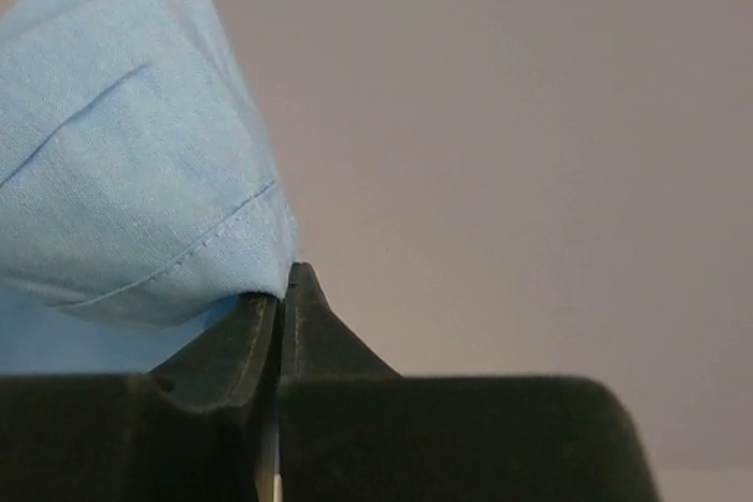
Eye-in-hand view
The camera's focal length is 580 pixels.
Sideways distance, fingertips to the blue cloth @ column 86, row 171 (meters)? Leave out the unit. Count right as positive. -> -0.038
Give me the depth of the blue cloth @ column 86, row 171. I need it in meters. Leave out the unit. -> 0.114
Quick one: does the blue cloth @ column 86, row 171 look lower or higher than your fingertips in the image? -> higher
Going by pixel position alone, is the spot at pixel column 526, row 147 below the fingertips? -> no
